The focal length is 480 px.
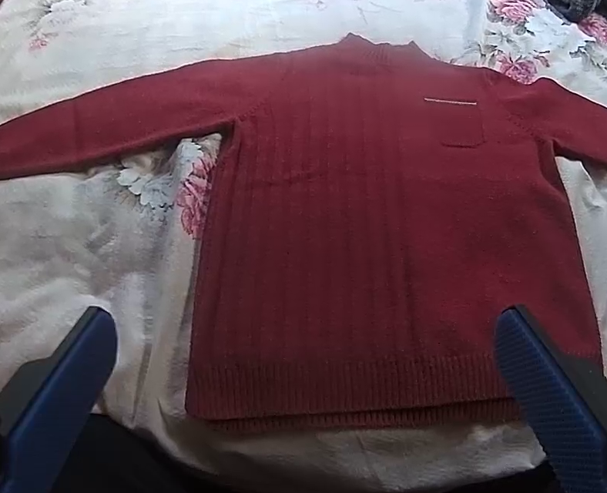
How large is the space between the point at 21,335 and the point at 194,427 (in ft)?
0.717

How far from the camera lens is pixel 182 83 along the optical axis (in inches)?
26.04

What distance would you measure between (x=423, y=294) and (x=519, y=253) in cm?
14.6

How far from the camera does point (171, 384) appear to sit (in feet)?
1.537

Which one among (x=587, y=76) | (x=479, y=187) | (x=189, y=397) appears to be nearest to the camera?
(x=189, y=397)

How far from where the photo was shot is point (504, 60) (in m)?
0.750

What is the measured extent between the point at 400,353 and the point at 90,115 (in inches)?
20.50

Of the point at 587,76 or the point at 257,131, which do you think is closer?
the point at 257,131

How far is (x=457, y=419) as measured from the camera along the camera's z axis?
18.13 inches

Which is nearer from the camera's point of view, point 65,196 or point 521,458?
point 521,458

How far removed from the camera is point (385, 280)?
527mm

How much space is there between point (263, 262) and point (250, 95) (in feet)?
0.893

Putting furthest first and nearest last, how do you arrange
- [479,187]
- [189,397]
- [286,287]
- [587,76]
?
1. [587,76]
2. [479,187]
3. [286,287]
4. [189,397]

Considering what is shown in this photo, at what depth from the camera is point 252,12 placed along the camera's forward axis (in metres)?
0.812

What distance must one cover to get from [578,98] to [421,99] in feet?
0.977

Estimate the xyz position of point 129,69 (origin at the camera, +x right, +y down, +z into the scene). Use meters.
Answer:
(-0.283, -0.278, 0.692)

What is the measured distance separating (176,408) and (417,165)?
1.390 ft

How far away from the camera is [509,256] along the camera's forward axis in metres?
0.551

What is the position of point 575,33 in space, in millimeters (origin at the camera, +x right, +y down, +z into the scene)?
(572, -423, 799)

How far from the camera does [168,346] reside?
0.482 metres

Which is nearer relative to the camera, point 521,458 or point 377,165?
point 521,458

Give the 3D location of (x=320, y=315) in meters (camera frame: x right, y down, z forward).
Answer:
(0.018, 0.073, 0.499)

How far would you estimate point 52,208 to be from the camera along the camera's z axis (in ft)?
1.789
